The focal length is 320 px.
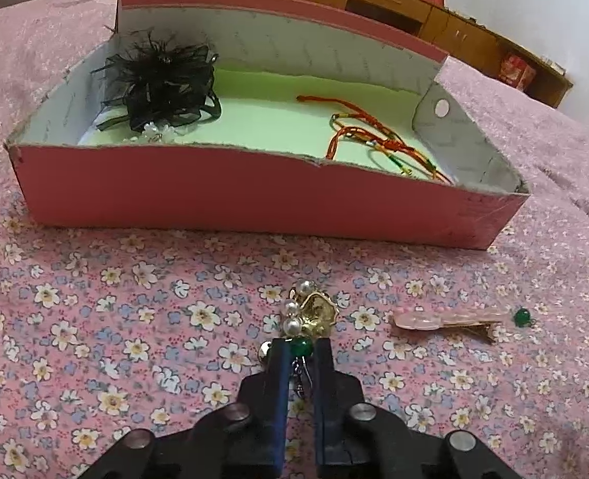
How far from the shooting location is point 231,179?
11.7cm

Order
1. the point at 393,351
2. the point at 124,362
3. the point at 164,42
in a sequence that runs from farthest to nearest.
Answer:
the point at 164,42 > the point at 393,351 > the point at 124,362

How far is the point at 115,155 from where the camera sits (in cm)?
9.9

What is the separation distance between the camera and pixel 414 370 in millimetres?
115

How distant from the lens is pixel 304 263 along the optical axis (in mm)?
142

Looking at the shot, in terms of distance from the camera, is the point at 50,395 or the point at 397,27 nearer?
the point at 50,395

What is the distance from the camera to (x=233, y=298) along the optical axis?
0.123 meters

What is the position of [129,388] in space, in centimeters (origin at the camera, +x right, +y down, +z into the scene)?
(-5.6, 4.9, 8.9)

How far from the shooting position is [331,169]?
0.384 ft

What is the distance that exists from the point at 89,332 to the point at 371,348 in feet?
0.359

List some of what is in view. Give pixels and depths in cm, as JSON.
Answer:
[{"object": "pink box", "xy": [253, 194], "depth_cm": 12.5}, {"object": "green bead earring", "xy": [302, 347], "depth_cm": 11.1}, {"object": "black hair clip", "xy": [161, 80], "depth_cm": 17.2}, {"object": "pink hair clip", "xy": [445, 322], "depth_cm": 13.0}]

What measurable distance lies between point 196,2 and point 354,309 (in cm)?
23.1

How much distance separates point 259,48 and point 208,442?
0.252 m

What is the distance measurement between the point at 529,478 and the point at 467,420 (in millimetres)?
49

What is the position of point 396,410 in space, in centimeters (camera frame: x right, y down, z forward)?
(3.8, 6.2, 10.2)

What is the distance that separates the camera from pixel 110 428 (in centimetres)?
7.8

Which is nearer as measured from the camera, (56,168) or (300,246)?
(56,168)

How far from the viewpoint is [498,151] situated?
19.6 centimetres
